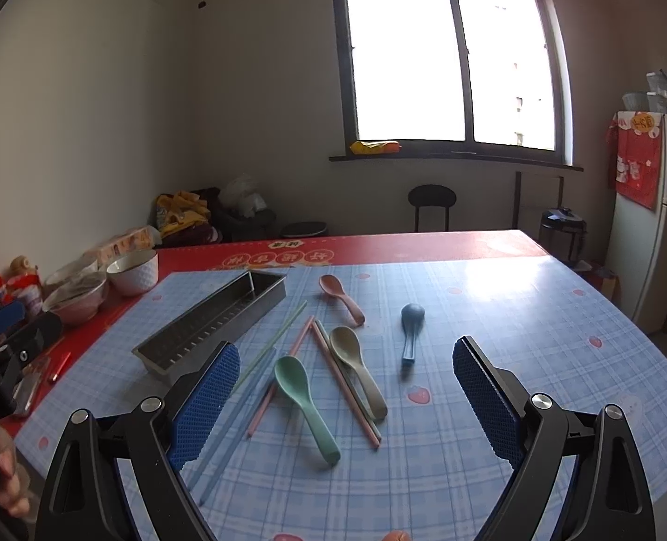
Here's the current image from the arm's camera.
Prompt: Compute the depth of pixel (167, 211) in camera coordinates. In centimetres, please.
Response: 110.5 cm

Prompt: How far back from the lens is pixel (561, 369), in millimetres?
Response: 264 mm

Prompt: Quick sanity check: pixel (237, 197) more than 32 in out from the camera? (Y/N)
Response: Y

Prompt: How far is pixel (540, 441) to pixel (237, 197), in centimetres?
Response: 140.4 cm

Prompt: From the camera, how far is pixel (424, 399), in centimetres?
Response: 28.0 cm

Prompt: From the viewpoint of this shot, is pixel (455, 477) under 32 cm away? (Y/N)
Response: Y

